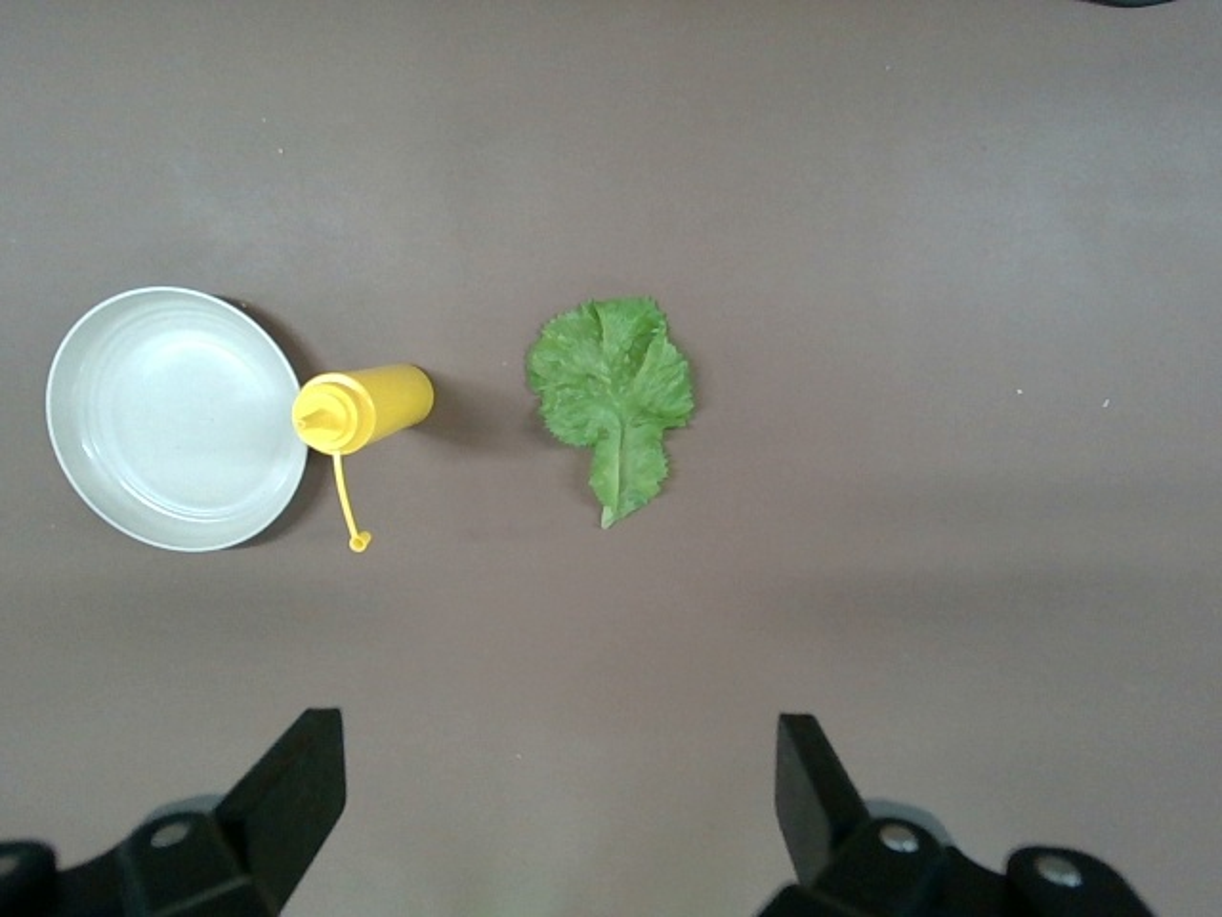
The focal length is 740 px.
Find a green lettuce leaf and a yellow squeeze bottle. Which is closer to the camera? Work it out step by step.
Green lettuce leaf: at (608, 377), depth ~ 53.9 cm
Yellow squeeze bottle: at (346, 411), depth ~ 41.5 cm
Compare the depths: 41.5 < 53.9
Answer: yellow squeeze bottle
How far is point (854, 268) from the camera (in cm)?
53.2
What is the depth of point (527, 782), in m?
0.619
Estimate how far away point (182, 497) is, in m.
0.576
